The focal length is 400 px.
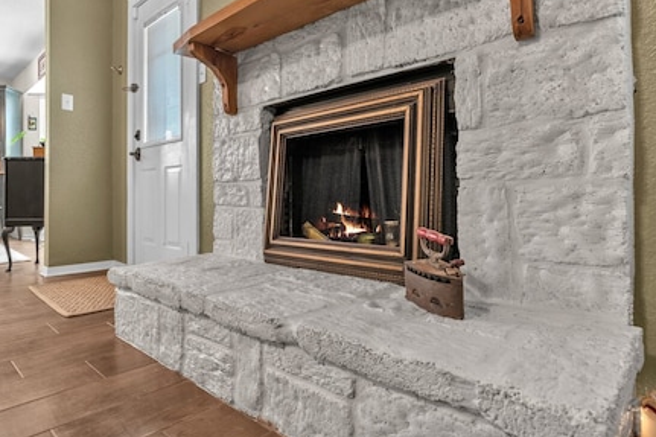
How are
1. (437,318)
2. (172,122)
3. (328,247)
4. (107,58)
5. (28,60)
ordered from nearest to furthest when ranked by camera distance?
(437,318), (328,247), (172,122), (107,58), (28,60)

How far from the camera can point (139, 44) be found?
9.39 ft

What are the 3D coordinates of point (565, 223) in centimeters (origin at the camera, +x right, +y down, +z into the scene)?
(58, 1, 102)

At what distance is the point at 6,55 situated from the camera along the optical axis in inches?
189

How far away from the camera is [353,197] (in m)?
1.58

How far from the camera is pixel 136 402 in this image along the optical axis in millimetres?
1151

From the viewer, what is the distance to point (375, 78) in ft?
4.56

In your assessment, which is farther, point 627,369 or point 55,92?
point 55,92

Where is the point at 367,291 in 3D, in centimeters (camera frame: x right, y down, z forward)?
(11, 22, 123)

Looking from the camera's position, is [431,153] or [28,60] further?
[28,60]

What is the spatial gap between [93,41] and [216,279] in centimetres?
278

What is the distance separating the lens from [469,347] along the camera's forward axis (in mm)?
818

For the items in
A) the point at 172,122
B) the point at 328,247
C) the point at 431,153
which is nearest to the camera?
the point at 431,153

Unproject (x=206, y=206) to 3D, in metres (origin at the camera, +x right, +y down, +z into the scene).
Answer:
(-0.72, -0.07, 2.30)

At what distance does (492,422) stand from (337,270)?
82cm

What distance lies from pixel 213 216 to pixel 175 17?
1475 mm

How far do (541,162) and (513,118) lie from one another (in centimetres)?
14

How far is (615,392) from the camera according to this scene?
0.65 meters

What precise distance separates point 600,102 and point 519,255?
41cm

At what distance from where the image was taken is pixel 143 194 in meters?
2.83

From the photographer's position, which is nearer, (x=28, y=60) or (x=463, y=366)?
(x=463, y=366)

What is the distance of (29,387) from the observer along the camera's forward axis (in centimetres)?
121

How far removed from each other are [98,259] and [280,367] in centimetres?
275
